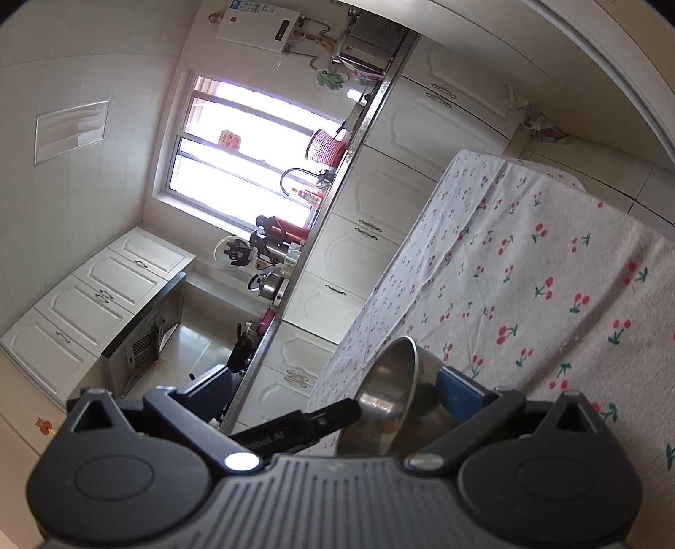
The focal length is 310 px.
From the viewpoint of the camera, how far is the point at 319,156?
1.779 metres

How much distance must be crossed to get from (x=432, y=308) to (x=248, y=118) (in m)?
2.118

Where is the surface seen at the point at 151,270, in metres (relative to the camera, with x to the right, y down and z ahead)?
(-1.263, -0.176, 1.876)

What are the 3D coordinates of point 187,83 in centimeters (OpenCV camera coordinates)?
(-106.5, -150.4, 167.1)

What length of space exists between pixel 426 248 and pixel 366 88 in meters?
1.577

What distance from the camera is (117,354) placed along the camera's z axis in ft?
4.289

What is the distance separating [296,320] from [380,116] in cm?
123.9

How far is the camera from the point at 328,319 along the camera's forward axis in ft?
6.088

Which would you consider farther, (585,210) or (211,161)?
(211,161)

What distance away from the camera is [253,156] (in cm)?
199.4

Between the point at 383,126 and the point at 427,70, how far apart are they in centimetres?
33.7

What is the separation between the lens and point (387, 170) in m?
1.345

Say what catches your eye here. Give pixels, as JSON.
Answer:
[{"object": "bright window", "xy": [236, 148]}]

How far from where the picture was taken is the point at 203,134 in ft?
6.378

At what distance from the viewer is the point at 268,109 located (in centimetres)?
180.7

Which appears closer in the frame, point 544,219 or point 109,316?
point 544,219

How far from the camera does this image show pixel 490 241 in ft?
0.713

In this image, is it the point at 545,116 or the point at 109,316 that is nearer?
the point at 545,116
